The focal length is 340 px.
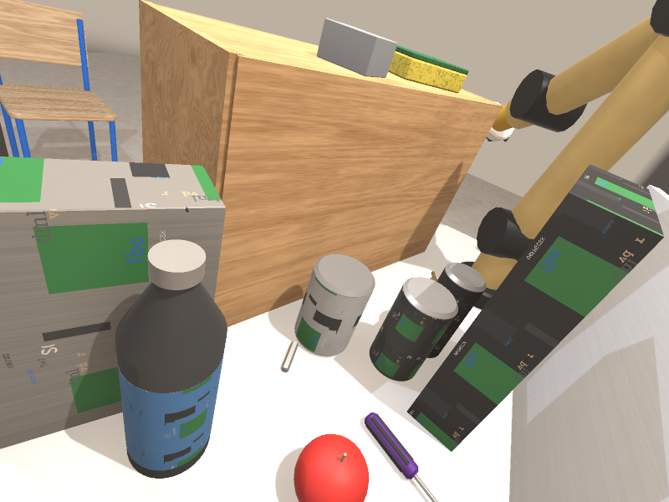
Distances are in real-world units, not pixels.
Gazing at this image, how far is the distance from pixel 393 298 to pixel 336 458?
0.314m

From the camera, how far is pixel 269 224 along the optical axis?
363 millimetres

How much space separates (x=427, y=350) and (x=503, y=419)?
144 millimetres

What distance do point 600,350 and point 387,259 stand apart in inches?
14.22

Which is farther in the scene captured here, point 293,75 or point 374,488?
point 374,488

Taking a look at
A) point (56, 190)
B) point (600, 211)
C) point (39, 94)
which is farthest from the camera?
point (39, 94)

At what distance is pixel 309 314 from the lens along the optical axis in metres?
0.400

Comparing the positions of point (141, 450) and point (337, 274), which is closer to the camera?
point (141, 450)

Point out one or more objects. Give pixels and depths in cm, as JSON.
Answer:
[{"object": "bottle", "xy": [170, 362], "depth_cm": 20.3}, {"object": "can", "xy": [333, 304], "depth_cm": 37.5}]

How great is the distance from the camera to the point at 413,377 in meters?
0.441

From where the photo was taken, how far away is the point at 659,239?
21.8 centimetres

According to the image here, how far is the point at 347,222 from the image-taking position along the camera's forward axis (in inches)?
18.08

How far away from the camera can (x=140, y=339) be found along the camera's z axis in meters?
0.200

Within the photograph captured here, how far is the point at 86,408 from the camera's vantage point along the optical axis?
286 mm

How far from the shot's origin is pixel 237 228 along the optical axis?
337 mm

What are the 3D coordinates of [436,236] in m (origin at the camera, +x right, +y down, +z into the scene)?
(0.237, -0.034, 0.795)

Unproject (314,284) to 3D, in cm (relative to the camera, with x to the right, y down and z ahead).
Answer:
(-2.2, 3.7, 38.3)

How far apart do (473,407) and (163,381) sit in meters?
0.284
